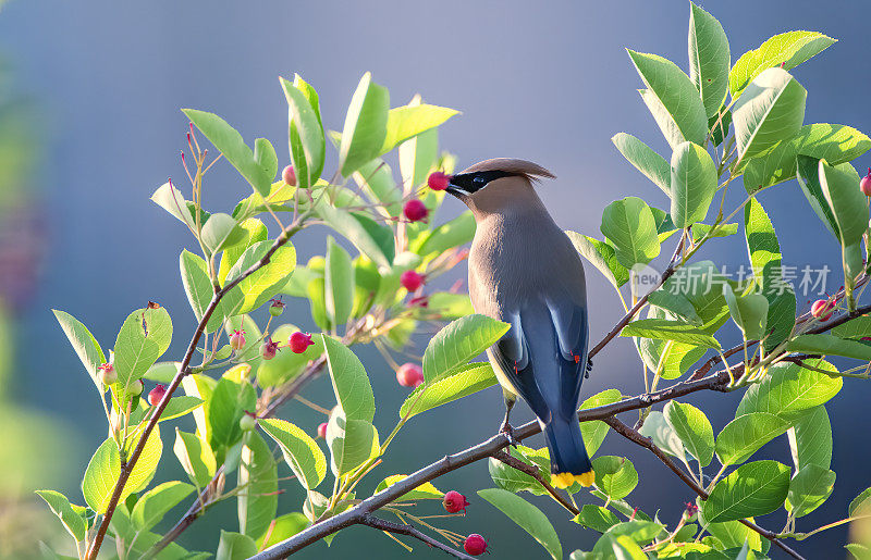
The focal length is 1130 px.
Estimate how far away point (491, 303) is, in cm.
56.0
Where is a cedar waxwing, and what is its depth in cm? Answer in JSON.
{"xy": [531, 305], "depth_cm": 55.9}
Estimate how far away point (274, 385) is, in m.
0.476
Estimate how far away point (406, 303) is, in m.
0.476
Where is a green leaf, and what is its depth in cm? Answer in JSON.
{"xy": [769, 273], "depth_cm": 48.7}
